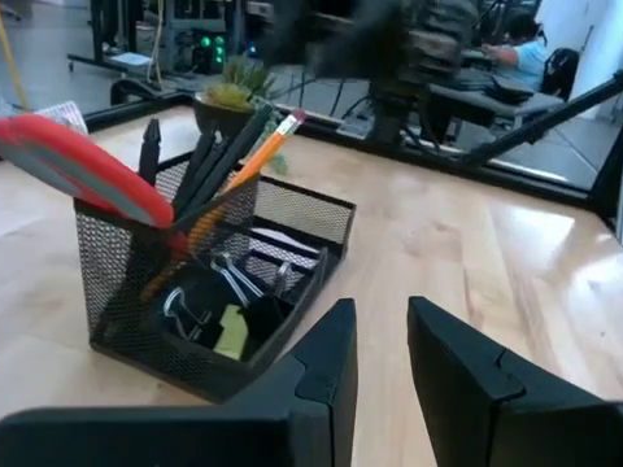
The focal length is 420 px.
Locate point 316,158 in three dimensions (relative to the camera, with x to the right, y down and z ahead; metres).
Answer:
(0.008, -0.110, 0.621)

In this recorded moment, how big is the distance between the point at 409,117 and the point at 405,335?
464mm

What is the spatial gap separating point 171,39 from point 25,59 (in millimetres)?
1304

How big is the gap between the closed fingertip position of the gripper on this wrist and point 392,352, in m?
0.202

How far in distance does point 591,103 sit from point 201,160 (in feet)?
1.924

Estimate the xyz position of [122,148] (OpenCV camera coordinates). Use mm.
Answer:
(-230, -104, 530)

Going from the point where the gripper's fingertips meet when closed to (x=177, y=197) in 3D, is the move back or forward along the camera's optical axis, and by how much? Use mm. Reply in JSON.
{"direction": "forward", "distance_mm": 140}

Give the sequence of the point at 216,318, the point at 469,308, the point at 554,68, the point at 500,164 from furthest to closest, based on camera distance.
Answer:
the point at 554,68
the point at 500,164
the point at 469,308
the point at 216,318

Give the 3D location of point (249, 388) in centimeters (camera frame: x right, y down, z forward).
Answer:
(-0.9, 2.3, 6.3)

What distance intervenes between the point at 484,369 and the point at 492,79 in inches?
47.81

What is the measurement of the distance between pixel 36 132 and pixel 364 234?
32.0 cm

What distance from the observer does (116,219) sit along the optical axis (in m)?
0.211

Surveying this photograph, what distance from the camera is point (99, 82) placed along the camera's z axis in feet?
12.425

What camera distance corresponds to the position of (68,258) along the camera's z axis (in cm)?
33.1

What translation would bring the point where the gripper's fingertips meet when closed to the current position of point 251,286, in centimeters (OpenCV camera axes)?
(-5.6, 1.4, 16.5)

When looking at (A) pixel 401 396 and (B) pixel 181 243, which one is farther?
(A) pixel 401 396

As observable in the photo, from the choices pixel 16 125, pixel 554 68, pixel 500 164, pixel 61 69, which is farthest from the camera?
pixel 61 69

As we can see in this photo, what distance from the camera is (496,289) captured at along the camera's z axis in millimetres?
389

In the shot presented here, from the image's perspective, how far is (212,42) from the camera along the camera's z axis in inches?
182.45

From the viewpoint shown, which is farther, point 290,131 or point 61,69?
point 61,69

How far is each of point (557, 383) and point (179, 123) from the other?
65.7 cm

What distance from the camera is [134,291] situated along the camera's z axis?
0.239m

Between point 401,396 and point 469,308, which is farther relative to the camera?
point 469,308

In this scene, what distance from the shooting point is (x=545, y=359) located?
31.2cm

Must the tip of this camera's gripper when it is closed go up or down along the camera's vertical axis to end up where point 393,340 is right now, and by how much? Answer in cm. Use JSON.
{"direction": "down", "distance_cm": 5.9}

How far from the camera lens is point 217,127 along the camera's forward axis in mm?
576

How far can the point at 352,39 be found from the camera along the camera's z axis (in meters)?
0.274
